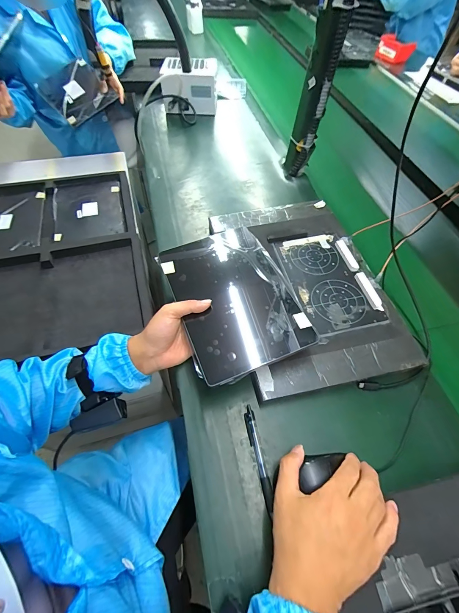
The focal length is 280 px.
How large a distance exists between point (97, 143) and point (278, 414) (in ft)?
3.756

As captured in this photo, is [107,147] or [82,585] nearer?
[82,585]

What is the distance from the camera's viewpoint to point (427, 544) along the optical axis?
31.2 cm

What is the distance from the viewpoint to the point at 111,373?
0.385 meters

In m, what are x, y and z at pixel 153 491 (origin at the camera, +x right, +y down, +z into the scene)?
(-0.135, 0.326, 0.501)

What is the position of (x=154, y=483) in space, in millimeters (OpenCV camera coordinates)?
(-134, 317, 511)

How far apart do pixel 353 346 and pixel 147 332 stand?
31.0 cm

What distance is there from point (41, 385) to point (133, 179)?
3.898 feet

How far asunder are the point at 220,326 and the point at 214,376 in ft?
0.243

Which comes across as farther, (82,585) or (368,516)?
(368,516)

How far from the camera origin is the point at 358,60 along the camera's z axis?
1.159m

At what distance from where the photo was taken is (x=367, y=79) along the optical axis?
1224mm

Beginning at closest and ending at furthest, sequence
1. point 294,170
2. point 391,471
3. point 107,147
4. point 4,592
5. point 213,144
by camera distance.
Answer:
point 4,592, point 391,471, point 294,170, point 213,144, point 107,147

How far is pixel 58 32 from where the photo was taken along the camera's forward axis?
81.3 cm

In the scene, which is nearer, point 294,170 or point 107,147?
point 294,170

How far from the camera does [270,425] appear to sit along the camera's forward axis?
1.327 ft

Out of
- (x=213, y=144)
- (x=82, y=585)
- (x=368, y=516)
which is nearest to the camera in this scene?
(x=82, y=585)

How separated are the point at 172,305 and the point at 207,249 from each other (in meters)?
0.137

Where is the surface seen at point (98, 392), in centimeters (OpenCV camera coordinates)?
(-18.6, 12.2, 40.4)

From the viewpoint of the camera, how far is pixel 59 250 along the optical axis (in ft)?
2.159

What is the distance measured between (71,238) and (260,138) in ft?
1.902

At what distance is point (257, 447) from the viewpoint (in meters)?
0.378

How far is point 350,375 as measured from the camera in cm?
41.4
